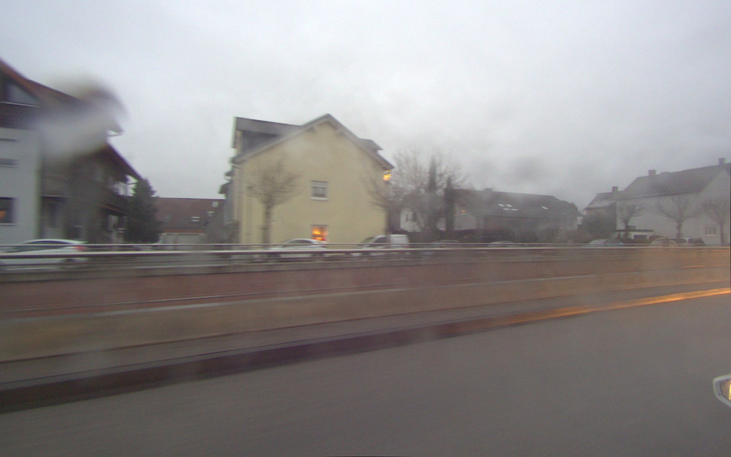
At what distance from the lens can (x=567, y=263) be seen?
882 centimetres

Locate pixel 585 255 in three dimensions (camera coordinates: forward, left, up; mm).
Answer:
(9249, -5361, -575)

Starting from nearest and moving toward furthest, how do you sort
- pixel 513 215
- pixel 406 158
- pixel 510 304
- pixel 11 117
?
1. pixel 510 304
2. pixel 11 117
3. pixel 406 158
4. pixel 513 215

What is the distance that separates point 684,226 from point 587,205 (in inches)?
551

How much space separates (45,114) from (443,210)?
2725 cm

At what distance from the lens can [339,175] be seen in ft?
85.1

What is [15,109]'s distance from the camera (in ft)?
59.9

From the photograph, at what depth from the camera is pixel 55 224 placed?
21.0 meters

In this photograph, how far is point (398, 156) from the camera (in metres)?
32.2

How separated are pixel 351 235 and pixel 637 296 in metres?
19.3

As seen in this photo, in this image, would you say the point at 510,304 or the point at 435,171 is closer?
the point at 510,304

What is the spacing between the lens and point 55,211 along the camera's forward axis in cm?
2109

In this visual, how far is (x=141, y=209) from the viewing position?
44.1 metres

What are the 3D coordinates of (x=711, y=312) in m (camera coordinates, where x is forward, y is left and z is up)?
(7.15, -6.56, -1.48)

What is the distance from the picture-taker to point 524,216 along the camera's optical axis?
1862 inches

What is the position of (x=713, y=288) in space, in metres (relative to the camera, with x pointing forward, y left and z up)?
(10.17, -9.36, -1.49)

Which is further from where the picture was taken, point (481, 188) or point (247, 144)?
point (247, 144)

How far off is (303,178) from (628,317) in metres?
20.7

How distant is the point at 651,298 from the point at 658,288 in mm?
971

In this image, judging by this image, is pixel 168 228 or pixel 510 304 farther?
pixel 168 228

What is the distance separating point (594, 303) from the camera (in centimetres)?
762

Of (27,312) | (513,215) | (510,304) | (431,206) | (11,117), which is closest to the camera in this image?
(510,304)

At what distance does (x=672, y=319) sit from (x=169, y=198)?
70.2m
